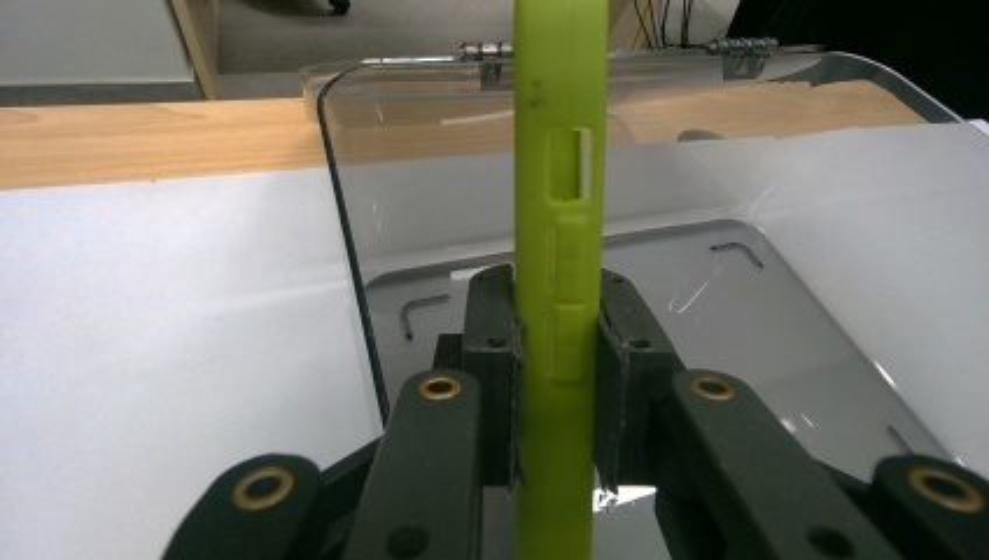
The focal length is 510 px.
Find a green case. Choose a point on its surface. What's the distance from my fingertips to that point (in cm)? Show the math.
Where the fingertips would meet: pixel (539, 313), depth ≈ 11.4 cm
Green case: pixel (558, 234), depth ≈ 8.7 cm
Forward = object depth - fingertip depth = 8.7 - 11.4 = -2.7 cm
Right of the fingertips ≈ 0.1 cm
Down from the fingertips ≈ -1.5 cm
Distance = √(forward² + right² + down²) = √((-2.7)² + 0.1² + (-1.5)²) = 3.1 cm
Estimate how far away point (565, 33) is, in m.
0.082
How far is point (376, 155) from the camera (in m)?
0.277
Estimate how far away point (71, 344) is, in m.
0.187
